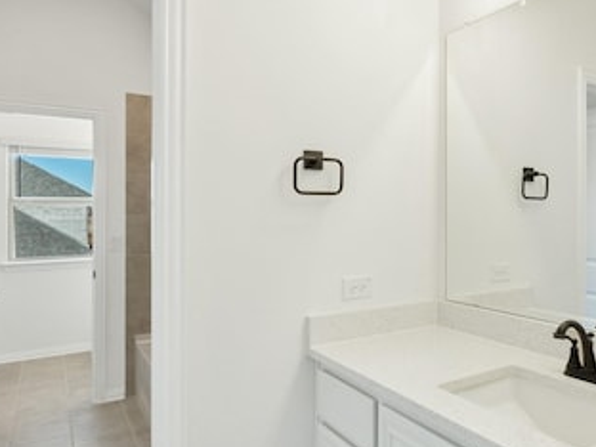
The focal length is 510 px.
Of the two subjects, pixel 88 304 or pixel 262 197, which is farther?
pixel 88 304

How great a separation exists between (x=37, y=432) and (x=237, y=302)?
99.4 inches

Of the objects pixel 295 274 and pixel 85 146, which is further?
pixel 85 146

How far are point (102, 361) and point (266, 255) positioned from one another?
110 inches

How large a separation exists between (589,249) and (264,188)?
1.08m

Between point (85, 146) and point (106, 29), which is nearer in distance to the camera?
point (106, 29)

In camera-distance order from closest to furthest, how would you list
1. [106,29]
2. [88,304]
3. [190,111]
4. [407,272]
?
[190,111], [407,272], [106,29], [88,304]

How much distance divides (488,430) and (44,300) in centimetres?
518

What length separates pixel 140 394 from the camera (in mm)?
3858

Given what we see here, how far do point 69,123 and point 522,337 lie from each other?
16.8 ft

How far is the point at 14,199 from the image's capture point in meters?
5.51

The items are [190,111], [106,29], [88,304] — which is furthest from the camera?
[88,304]

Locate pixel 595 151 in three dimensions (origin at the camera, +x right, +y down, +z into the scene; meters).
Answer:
(0.95, -0.23, 1.45)

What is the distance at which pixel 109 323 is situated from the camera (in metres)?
4.15

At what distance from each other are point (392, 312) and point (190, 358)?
72 cm

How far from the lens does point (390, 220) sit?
6.34 ft

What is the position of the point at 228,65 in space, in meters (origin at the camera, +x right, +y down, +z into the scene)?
(-0.20, -0.50, 1.68)

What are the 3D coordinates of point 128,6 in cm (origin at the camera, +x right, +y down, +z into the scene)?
(-118, -161, 409)

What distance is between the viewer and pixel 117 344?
13.6 feet

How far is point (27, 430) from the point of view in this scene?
364cm

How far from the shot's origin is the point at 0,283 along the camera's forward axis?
17.6 feet

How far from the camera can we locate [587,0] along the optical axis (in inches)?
56.2

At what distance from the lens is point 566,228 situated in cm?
158
